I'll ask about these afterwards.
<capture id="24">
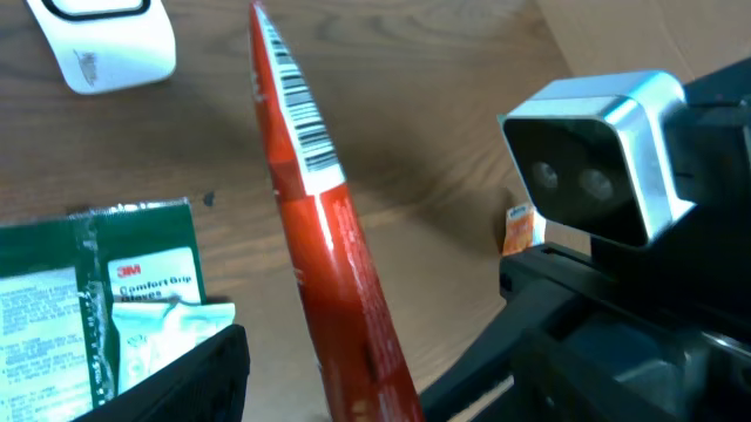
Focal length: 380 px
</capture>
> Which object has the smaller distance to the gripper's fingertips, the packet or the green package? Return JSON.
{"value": "packet"}
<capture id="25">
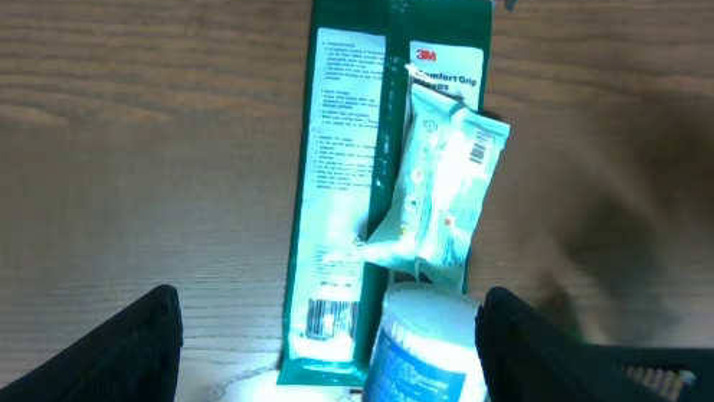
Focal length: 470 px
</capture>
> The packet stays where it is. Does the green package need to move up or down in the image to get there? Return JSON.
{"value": "down"}
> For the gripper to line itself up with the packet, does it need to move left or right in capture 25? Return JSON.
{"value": "right"}
